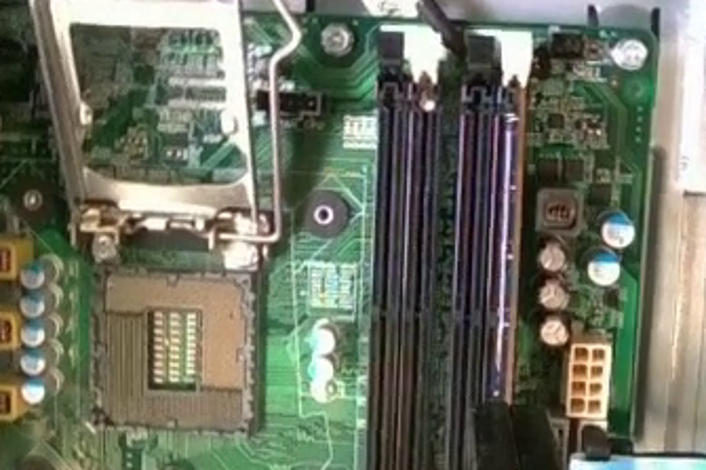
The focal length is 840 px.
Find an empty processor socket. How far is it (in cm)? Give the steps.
Position in the image: (167, 319)
Opposite edges: (177, 275), (177, 426)
Size in the image = 426 − 275 = 151 px
True size ≈ 4.0 cm
Distance from the camera = focal length × true size / size in the image = 840 × 4.0 / 151 = 22.3 cm
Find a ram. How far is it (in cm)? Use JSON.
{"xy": [508, 241], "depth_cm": 19.6}
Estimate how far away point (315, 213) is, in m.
0.211
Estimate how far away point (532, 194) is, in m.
0.207
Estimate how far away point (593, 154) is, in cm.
20.8
